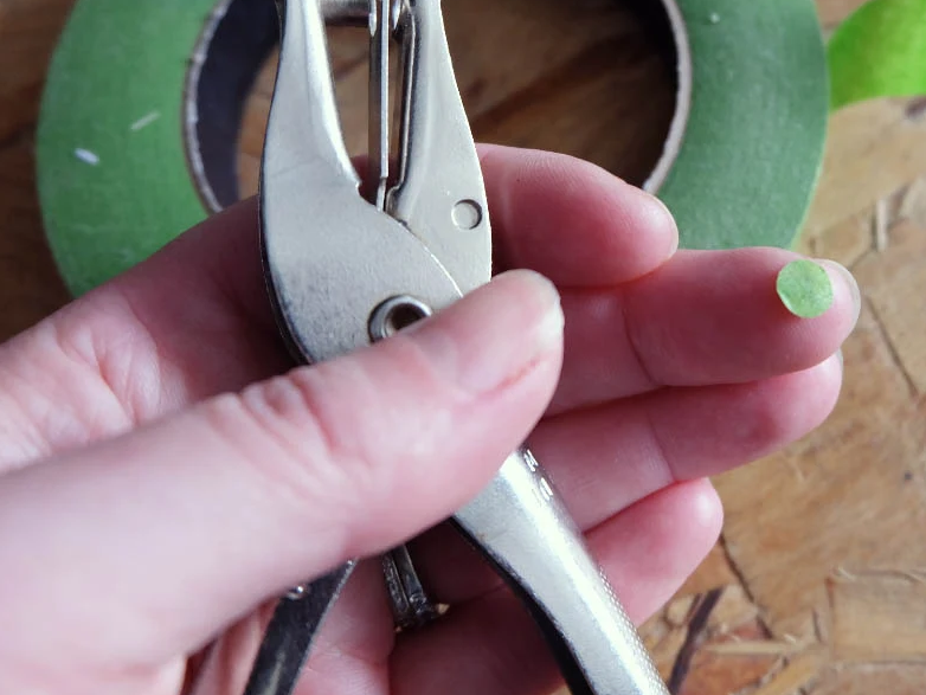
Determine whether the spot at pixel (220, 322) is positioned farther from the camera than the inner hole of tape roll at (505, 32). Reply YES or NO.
NO
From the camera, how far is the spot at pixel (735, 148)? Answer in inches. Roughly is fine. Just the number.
8
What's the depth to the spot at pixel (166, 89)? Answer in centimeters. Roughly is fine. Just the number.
21
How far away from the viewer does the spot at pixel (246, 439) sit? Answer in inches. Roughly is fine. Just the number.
5
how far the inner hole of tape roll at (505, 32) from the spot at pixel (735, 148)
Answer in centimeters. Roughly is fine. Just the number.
4
